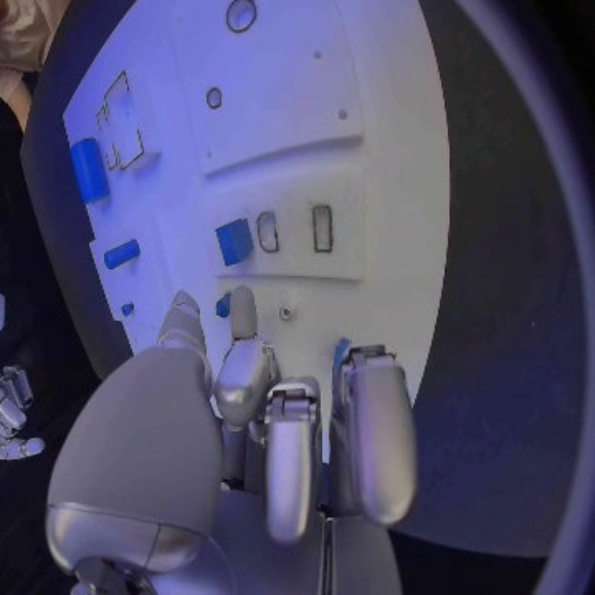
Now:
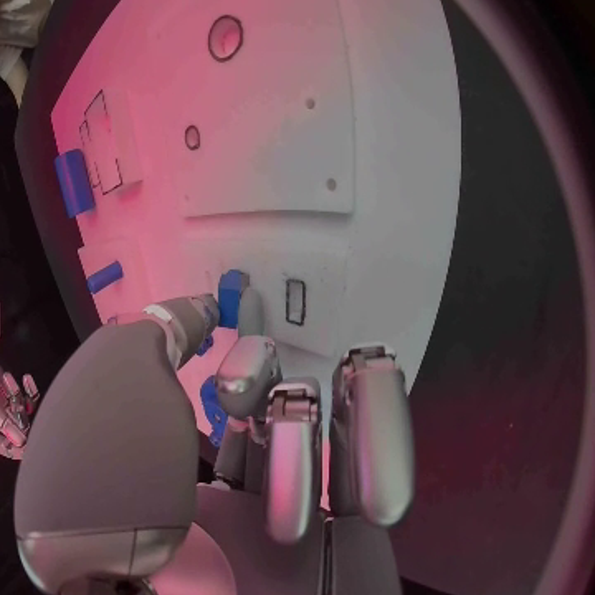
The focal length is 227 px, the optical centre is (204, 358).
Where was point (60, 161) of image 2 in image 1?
[76, 147]
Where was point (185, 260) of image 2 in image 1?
[207, 217]
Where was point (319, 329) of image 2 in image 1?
[348, 253]
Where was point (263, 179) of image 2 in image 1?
[282, 120]
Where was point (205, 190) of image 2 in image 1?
[228, 142]
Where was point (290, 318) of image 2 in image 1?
[318, 247]
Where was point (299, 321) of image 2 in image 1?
[328, 248]
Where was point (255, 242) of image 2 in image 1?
[278, 180]
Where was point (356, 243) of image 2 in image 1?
[370, 164]
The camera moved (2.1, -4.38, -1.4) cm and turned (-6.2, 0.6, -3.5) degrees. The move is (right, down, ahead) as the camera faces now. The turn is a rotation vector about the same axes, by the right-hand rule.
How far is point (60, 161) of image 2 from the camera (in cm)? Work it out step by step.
Match in image 1: (76, 147)
Lens distortion: too large to triangulate
Depth by eye ≈ 16.8 cm
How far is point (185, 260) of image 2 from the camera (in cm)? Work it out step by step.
Match in image 1: (207, 217)
Lens distortion: too large to triangulate
Depth by eye ≈ 16.6 cm
